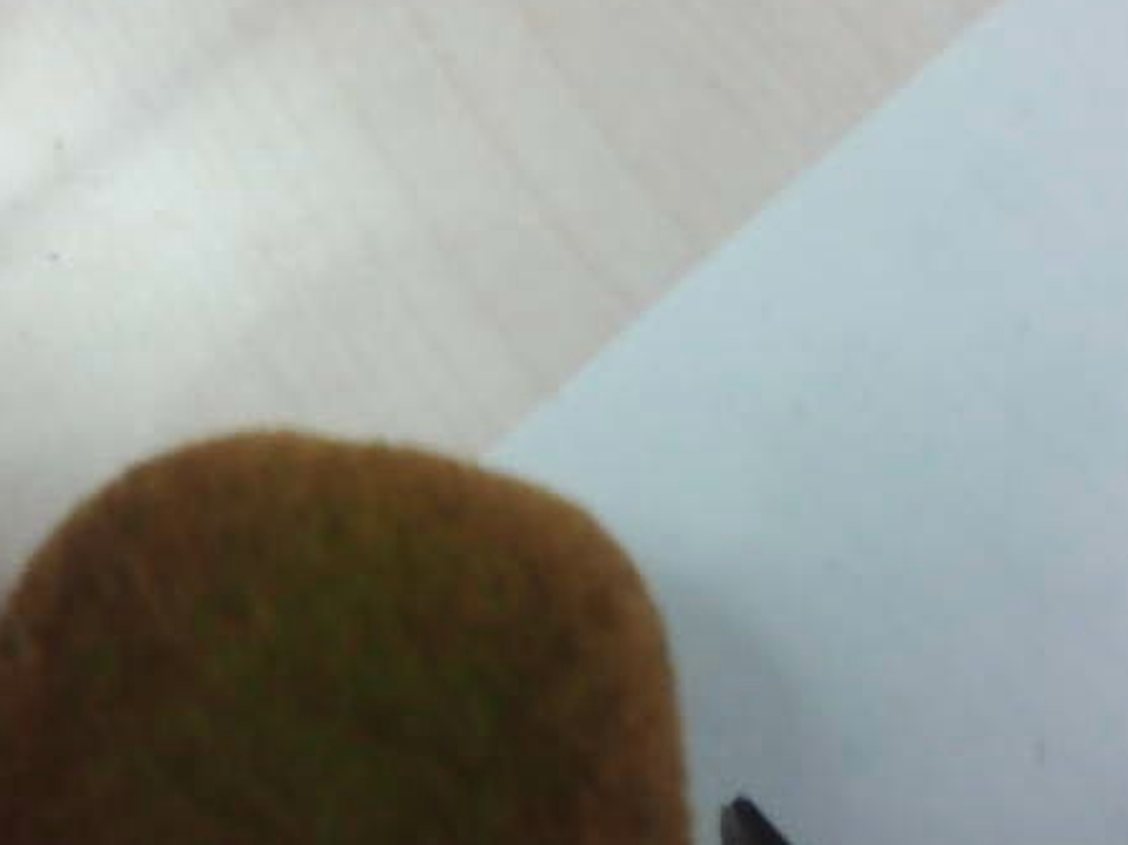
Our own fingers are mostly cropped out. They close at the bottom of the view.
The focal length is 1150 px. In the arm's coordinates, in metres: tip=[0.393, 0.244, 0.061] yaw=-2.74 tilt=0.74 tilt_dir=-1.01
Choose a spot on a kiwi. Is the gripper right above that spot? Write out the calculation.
Kiwi: pixel (322, 707)
Where the gripper would land: (344, 816)
Gap right in the image: about 0.003 m
Gap up in the image: about 0.011 m
Image right, in the arm's axes = (cos(yaw), sin(yaw)) = (cos(-2.74), sin(-2.74)) = (-0.920, -0.391)
Image up, in the arm's axes = (-sin(yaw), cos(yaw)) = (0.391, -0.920)
Move = gap right * image right + gap up * image up = 0.003 * (-0.920, -0.391) + 0.011 * (0.391, -0.920) = (0.002, -0.011) m
New position = tip + move = (0.393, 0.244) + (0.002, -0.011) = (0.395, 0.233) m
Distance to move = sqrt(0.002^2 + (-0.011)^2) = 0.011 m
Lined up (within 0.02 m)? 0.011 < 0.02, so yes
